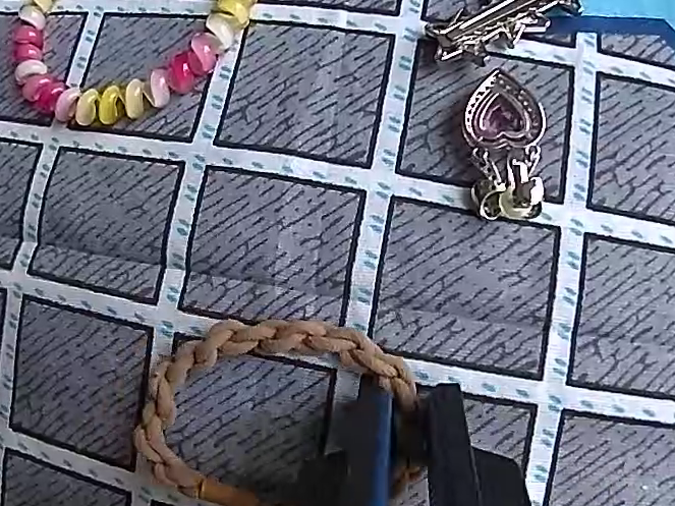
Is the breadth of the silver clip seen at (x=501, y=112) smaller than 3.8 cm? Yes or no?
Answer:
Yes
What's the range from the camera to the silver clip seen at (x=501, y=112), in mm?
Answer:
144 mm
